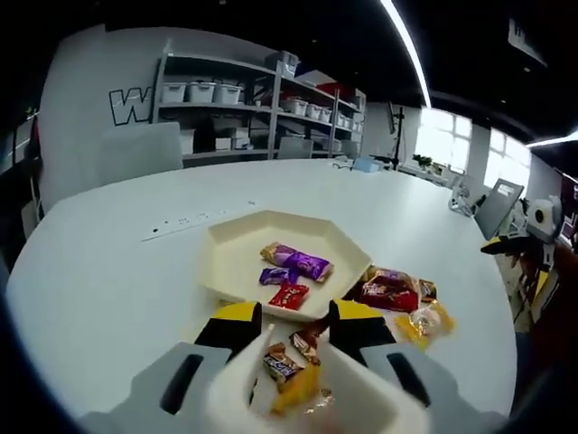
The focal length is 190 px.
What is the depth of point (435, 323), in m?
0.138
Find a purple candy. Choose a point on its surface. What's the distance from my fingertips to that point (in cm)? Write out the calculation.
Where the fingertips would meet: pixel (289, 291), depth ≈ 12.4 cm
Purple candy: pixel (272, 276), depth ≈ 20.6 cm
Forward = object depth - fingertip depth = 20.6 - 12.4 = 8.2 cm
Right of the fingertips ≈ -2.1 cm
Down from the fingertips ≈ 1.5 cm
Straight-line distance = √(forward² + right² + down²) = √(8.2² + (-2.1)² + 1.5²) = 8.6 cm
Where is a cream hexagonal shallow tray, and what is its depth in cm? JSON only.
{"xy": [231, 264], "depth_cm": 22.4}
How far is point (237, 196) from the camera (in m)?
0.474
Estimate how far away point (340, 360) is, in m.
0.053
